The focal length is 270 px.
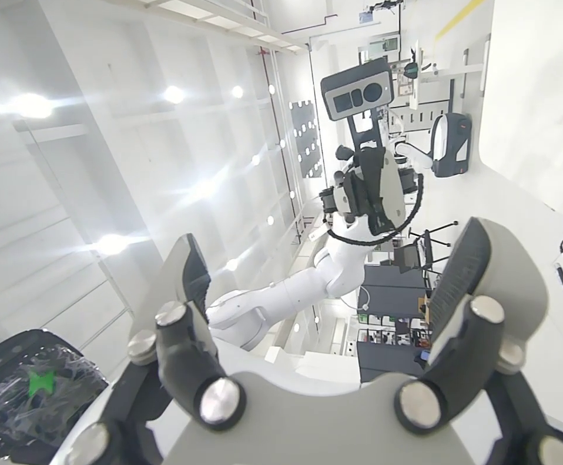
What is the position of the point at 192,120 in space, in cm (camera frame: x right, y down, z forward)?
(-156.7, -207.0, 496.5)

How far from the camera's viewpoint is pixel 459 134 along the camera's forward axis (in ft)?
7.212

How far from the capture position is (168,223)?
453.4 centimetres

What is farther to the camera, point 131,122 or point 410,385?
point 131,122

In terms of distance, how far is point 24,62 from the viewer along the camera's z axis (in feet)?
10.610

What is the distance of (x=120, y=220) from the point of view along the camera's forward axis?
399.0 cm

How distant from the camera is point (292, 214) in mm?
8099

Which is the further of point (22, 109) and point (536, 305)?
point (22, 109)

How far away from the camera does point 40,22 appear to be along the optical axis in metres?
3.175

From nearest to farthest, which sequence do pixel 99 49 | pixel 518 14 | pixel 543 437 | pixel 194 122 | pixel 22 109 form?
1. pixel 543 437
2. pixel 518 14
3. pixel 22 109
4. pixel 99 49
5. pixel 194 122

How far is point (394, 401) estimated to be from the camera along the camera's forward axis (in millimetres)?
63

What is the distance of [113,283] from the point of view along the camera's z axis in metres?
4.047

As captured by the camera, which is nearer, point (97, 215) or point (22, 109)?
point (22, 109)

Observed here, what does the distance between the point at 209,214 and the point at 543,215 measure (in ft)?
16.336

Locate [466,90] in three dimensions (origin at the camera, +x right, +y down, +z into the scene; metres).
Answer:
(1.800, -1.387, 2.204)

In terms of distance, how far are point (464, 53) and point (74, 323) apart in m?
5.386

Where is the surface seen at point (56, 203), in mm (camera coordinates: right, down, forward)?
(-2535, -364, 3478)

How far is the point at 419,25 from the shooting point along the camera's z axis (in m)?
4.178

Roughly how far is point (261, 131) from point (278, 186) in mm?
1547

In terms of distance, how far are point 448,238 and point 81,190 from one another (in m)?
4.822

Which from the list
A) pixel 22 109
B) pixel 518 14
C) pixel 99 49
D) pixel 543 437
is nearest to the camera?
pixel 543 437

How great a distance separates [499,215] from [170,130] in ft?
15.673

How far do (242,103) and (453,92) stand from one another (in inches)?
191.20
